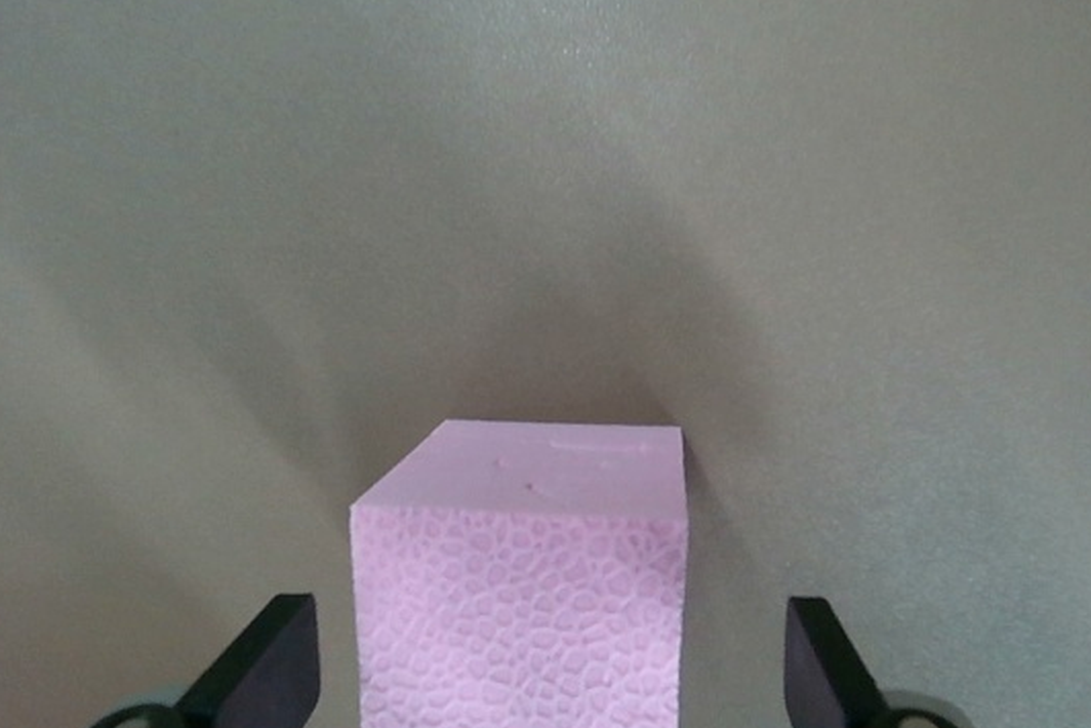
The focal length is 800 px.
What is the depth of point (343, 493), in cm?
20.7
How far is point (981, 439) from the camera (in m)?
0.192
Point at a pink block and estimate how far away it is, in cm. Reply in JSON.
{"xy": [519, 548], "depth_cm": 13.9}
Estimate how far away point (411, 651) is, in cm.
14.3
